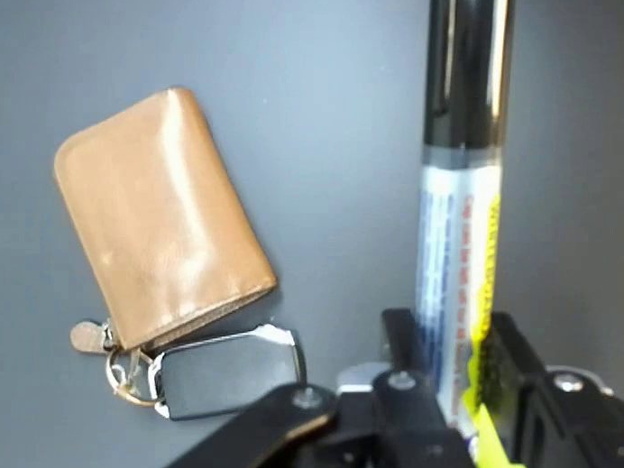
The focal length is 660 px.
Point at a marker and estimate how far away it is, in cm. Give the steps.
Pixel: (470, 10)
Endpoints: (421, 203), (498, 207)
Span in the image = sqrt((498 - 421)^2 + (207 - 203)^2) = 77 px
True span ≈ 1.7 cm
Depth = focal length * true span / span in the image = 660 * 1.7 / 77 = 14.6 cm
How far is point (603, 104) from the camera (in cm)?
32.0
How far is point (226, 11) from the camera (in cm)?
34.5
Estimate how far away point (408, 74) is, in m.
0.332
